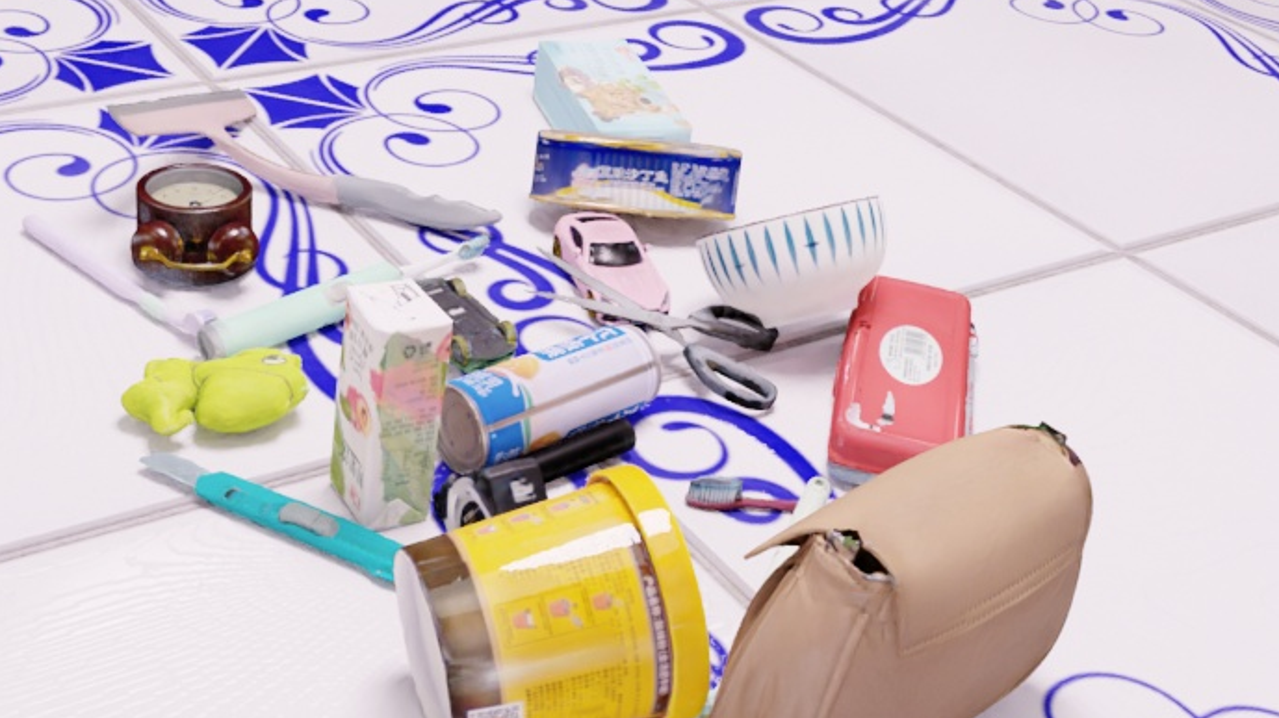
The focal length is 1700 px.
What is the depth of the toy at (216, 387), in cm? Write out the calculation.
Opposite edges: (122, 404), (310, 386)
True size parallel to the image plane ≈ 10.7 cm
Apparent size = √((310 - 122)² + (404 - 386)²) = 189 px
Distance from the camera = focal length · true size / apparent size = 1700 · 10.7 / 189 = 96.2 cm
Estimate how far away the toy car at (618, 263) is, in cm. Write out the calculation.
Opposite edges: (571, 212), (645, 313)
True size parallel to the image plane ≈ 8.2 cm
Apparent size = √((645 - 571)² + (313 - 212)²) = 125 px
Distance from the camera = focal length · true size / apparent size = 1700 · 8.2 / 125 = 111.5 cm
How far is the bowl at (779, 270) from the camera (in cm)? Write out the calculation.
Opposite edges: (705, 276), (886, 235)
True size parallel to the image plane ≈ 11.5 cm
Apparent size = √((886 - 705)² + (276 - 235)²) = 186 px
Distance from the camera = focal length · true size / apparent size = 1700 · 11.5 / 186 = 105.1 cm
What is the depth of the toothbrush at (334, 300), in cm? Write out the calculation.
Opposite edges: (198, 344), (485, 248)
True size parallel to the image plane ≈ 19.1 cm
Apparent size = √((485 - 198)² + (344 - 248)²) = 303 px
Distance from the camera = focal length · true size / apparent size = 1700 · 19.1 / 303 = 107.2 cm
